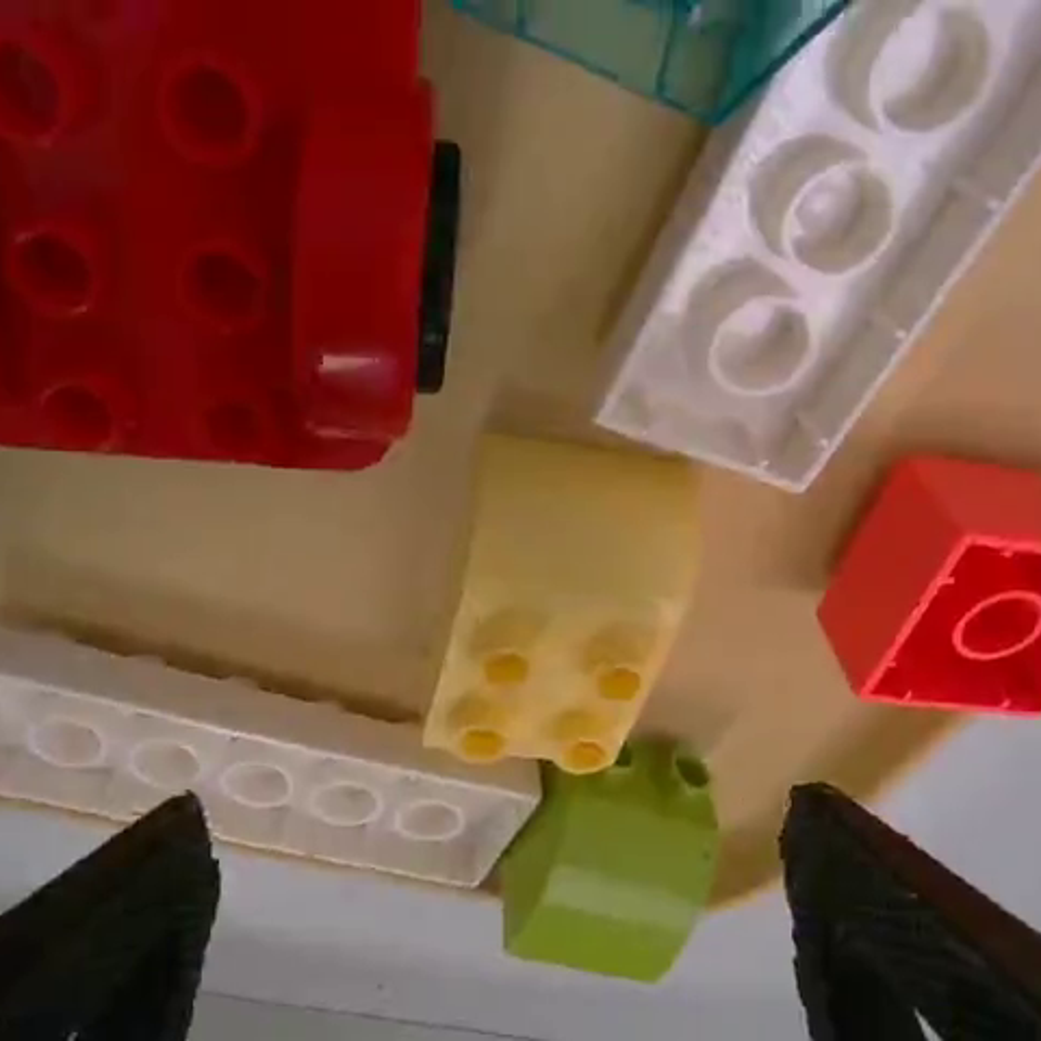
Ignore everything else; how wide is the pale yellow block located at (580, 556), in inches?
1.2 in.

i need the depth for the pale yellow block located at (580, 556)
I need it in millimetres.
115 mm.

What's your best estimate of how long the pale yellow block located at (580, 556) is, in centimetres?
5.0 cm.

